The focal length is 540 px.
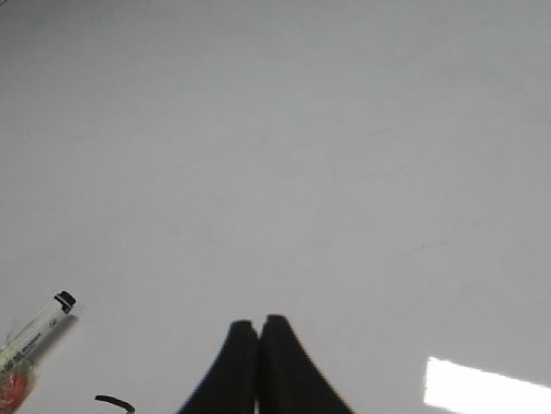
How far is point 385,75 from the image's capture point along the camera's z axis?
0.503 metres

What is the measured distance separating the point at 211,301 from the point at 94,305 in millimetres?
96

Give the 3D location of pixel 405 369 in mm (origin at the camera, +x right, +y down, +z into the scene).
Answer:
(76, 95, 316)

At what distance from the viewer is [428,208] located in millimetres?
388

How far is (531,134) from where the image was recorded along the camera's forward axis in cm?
40.9

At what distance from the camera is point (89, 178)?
51.8 centimetres

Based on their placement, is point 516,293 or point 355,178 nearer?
point 516,293

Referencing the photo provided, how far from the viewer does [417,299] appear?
34.3 centimetres

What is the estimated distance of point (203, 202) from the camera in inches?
17.84

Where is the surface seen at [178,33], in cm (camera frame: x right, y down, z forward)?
(-12.1, -21.6, 67.1)

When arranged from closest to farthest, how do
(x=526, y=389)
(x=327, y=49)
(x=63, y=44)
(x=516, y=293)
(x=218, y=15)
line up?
(x=526, y=389), (x=516, y=293), (x=327, y=49), (x=218, y=15), (x=63, y=44)

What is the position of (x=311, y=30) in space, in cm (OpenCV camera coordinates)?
(3.9, -19.3, 59.2)

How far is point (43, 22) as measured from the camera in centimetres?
80.9

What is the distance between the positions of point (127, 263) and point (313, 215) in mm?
154

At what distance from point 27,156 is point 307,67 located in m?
0.310

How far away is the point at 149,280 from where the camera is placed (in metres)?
0.411

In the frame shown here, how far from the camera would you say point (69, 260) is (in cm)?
44.8

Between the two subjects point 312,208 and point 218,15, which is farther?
point 218,15

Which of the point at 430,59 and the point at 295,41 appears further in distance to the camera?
the point at 295,41

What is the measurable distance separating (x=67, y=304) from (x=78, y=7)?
22.99 inches

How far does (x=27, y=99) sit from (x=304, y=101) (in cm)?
36.5

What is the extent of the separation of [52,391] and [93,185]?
0.206 meters

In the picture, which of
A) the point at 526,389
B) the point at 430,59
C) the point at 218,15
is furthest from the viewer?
the point at 218,15
